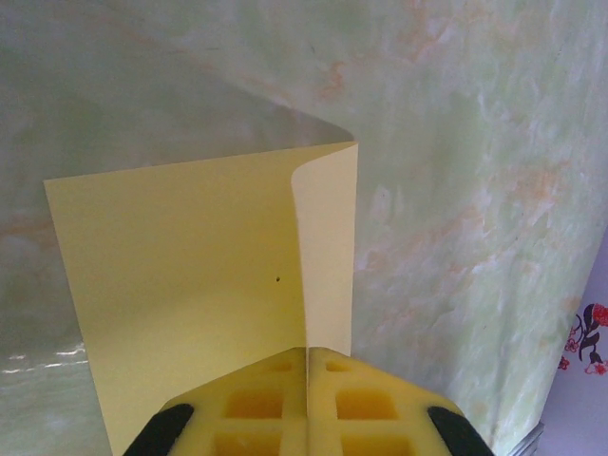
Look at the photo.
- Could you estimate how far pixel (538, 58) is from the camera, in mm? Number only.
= 226
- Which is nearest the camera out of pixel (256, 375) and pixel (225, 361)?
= pixel (256, 375)
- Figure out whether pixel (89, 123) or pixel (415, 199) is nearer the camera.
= pixel (89, 123)
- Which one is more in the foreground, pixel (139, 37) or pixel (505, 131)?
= pixel (139, 37)
